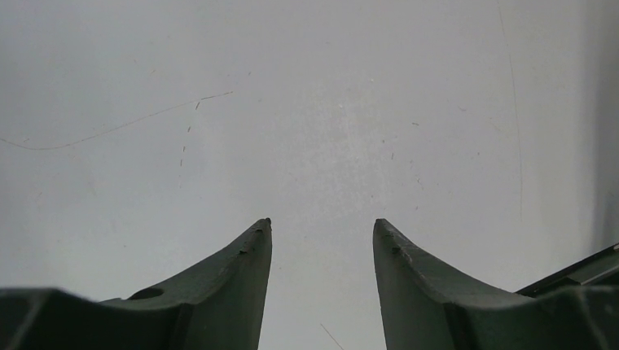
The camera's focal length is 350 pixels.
nearer the camera? the surface at column 79, row 245 or the surface at column 366, row 165 -> the surface at column 79, row 245
For this image, determine the depth of the surface at column 104, row 63. In cm, please. -> approximately 25.0 cm
Checking: how far is the surface at column 407, row 335 from my camera right now in cm? -> approximately 8.6 cm
At what distance from the camera does the surface at column 313, row 107 appear in cm? -> approximately 29.8 cm
Depth of the surface at column 255, row 191 from the viewer in cm? -> approximately 30.0 cm
